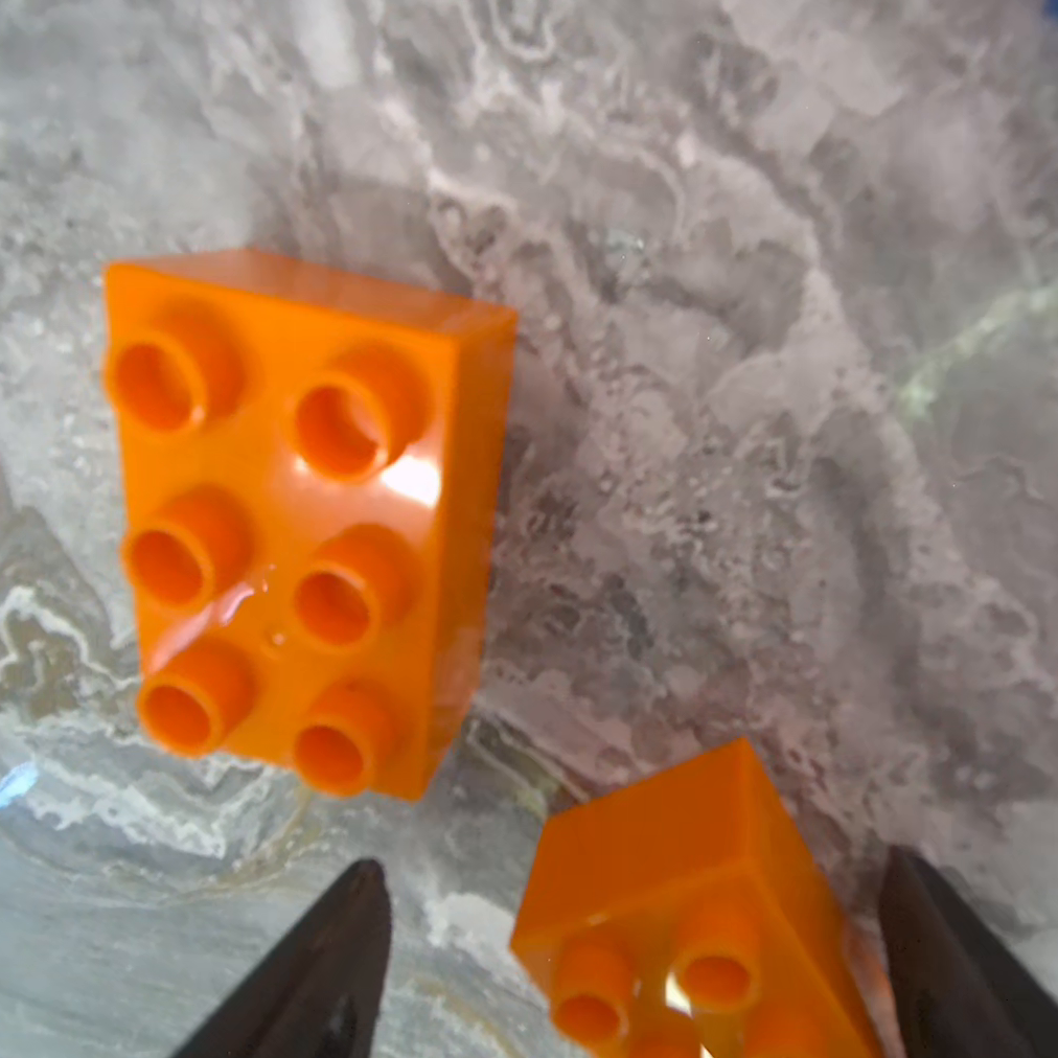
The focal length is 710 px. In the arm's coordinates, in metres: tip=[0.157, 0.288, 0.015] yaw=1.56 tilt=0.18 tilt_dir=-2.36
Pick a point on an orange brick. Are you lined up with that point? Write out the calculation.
Orange brick: at (694, 928)
Where the gripper would land: (633, 901)
Gap right in the picture ≈ 0.008 m
Gap up in the picture ≈ 0.014 m (measured in the arm's xy plane; from this camera angle, the point appears below the landing spot)
Picture right, in the arm's axes = (cos(yaw), sin(yaw)) = (cos(1.56), sin(1.56)) = (0.011, 1.000)
Picture up, in the arm's axes = (-sin(yaw), cos(yaw)) = (-1.000, 0.011)
Move = gap right * picture right + gap up * picture up = 0.008 * (0.011, 1.000) + 0.014 * (-1.000, 0.011) = (-0.014, 0.008) m
Target = tip + move = (0.157, 0.288) + (-0.014, 0.008) = (0.143, 0.296) m
Length of the move = sqrt((-0.014)^2 + 0.008^2) = 0.016 m
Lined up (within 0.02 m)? 0.016 < 0.02, so yes
